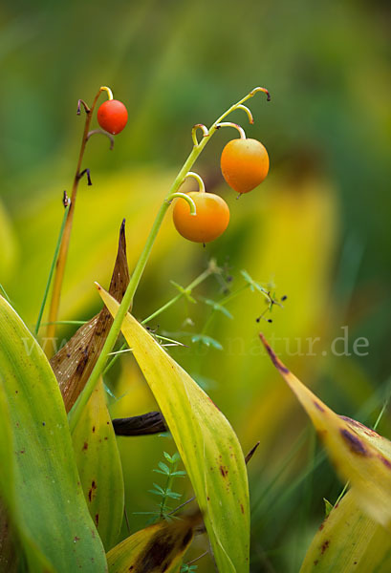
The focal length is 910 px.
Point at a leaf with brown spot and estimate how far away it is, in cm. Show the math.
Location: (90, 337)
Opposite edges: (65, 406), (124, 222)
Size in pixels = sqrt((124 - 65)^2 + (406 - 222)^2) = 193 px
Physical size: about 4.1 cm
Distance from the camera = focal length * physical size / size in pixels = 910 * 4.1 / 193 = 19.3 cm
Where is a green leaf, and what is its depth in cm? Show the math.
Location: (100, 468)
Opposite edges: (98, 384), (110, 548)
Size in pixels = sqrt((110 - 98)^2 + (548 - 384)^2) = 164 px
Physical size: about 3.6 cm
Distance from the camera = focal length * physical size / size in pixels = 910 * 3.6 / 164 = 20.0 cm
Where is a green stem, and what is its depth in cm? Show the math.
Location: (140, 268)
Opposite edges: (71, 429), (257, 88)
Size in pixels = sqrt((257 - 71)^2 + (429 - 88)^2) = 388 px
Physical size: about 7.7 cm
Distance from the camera = focal length * physical size / size in pixels = 910 * 7.7 / 388 = 18.1 cm
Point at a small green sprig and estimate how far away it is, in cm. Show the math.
Location: (167, 486)
Opposite edges: (159, 519), (176, 452)
Size in pixels = sqrt((176 - 159)^2 + (519 - 452)^2) = 69 px
Physical size: about 1.6 cm
Distance from the camera = focal length * physical size / size in pixels = 910 * 1.6 / 69 = 21.1 cm
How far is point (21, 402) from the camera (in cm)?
17.9
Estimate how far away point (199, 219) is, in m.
0.173
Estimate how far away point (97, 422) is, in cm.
19.7
